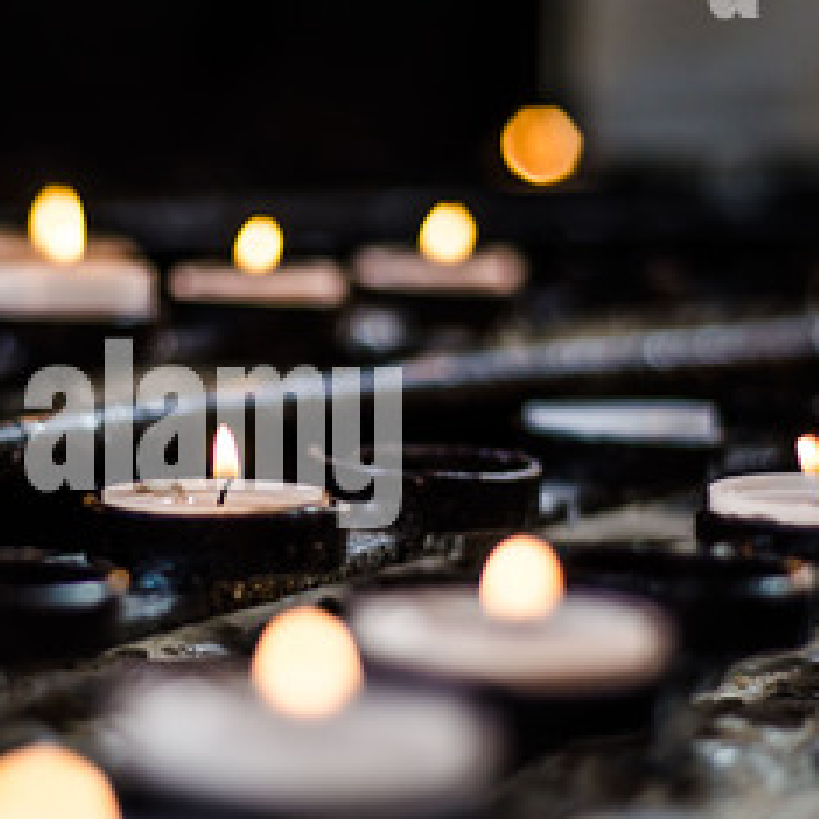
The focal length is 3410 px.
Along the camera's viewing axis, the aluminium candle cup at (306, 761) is 329 mm out.
